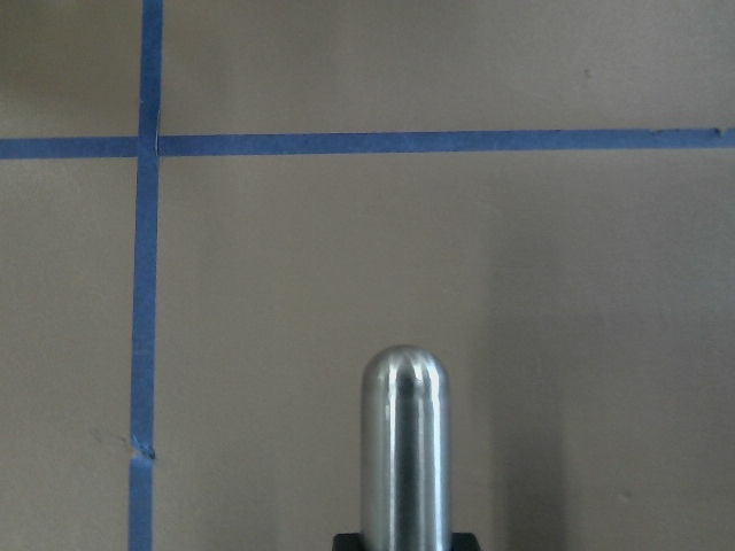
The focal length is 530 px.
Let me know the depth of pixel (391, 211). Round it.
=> 0.24 meters.
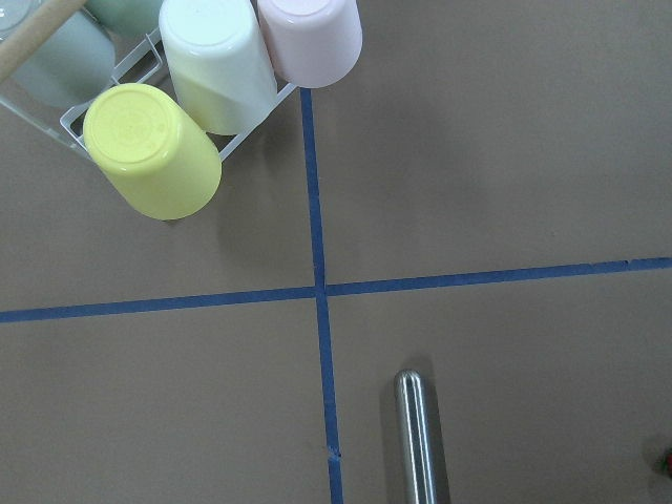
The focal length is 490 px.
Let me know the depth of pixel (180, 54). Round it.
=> 0.29 meters.
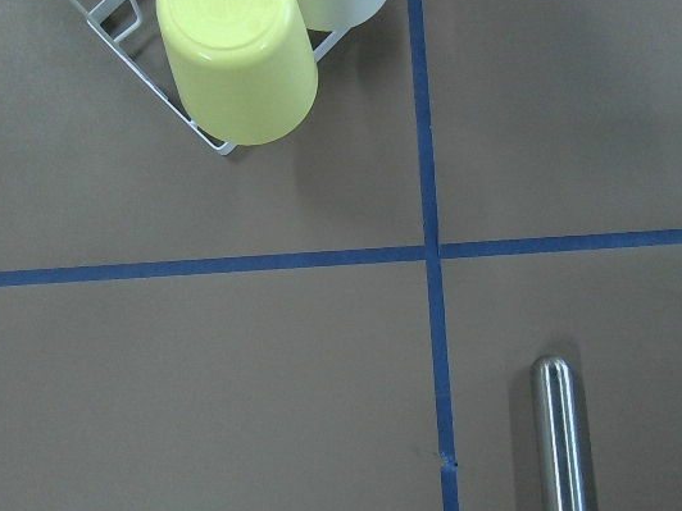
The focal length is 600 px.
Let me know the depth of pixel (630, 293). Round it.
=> 0.38 meters.
